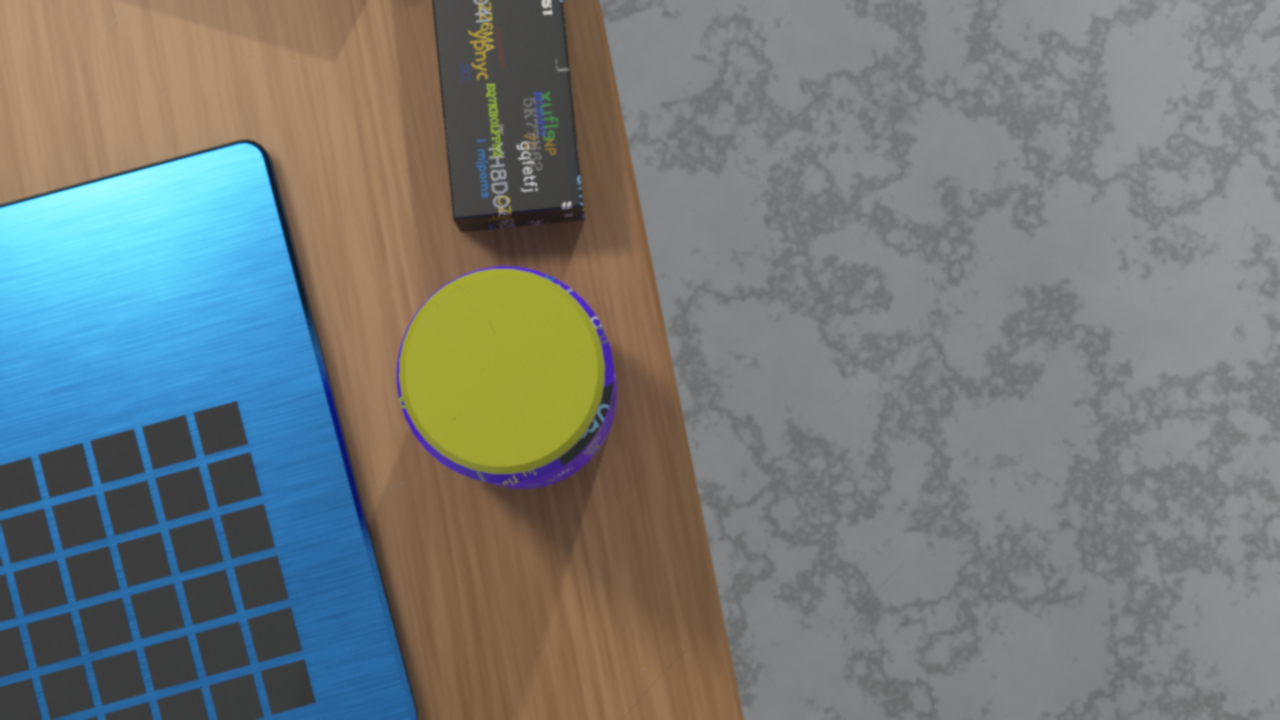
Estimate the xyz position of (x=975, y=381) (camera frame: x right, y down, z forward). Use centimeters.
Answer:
(24.1, 1.5, 165.7)

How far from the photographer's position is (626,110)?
1.671 metres

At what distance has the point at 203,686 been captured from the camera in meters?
0.819

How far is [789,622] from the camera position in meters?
1.645

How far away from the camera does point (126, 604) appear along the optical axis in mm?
821

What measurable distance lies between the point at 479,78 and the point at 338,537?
17.0cm

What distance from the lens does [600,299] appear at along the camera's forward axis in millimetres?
841

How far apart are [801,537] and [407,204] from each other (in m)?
0.850

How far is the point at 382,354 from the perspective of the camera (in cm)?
84.0

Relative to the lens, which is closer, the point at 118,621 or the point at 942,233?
the point at 118,621

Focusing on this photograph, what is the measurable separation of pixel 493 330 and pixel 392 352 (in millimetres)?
144

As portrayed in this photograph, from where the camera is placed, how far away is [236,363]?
2.714 feet

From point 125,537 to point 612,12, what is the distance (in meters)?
0.924

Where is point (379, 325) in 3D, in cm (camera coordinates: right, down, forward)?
(-9.5, -1.3, 84.0)

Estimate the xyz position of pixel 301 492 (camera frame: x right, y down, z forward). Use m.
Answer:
(-0.121, 0.047, 0.824)

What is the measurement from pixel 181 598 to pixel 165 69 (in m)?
0.193

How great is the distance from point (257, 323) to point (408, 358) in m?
0.143

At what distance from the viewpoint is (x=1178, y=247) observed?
1.664 meters

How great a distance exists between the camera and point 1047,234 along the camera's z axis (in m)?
1.665
